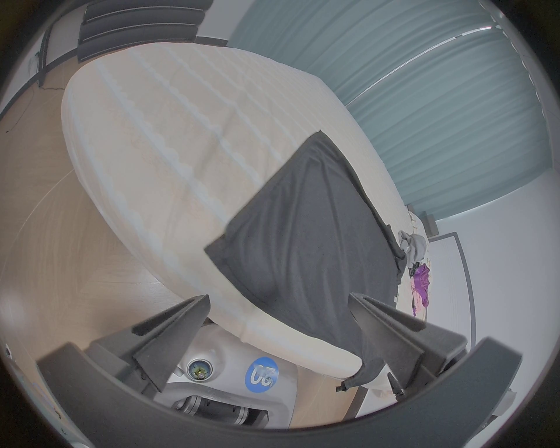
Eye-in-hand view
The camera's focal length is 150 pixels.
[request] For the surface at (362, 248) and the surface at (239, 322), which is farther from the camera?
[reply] the surface at (362, 248)
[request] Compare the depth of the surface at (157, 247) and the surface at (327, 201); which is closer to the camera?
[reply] the surface at (157, 247)
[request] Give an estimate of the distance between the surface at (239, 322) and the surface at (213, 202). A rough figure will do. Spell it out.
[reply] one hundred forty millimetres
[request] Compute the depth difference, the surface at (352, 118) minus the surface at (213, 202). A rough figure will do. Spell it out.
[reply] seven hundred sixty-two millimetres
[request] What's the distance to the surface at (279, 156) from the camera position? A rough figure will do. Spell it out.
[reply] two hundred fifty-six millimetres
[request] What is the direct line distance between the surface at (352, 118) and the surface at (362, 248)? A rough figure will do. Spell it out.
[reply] one thousand ninety millimetres
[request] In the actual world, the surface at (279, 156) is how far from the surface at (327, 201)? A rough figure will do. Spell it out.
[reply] one hundred twenty-six millimetres
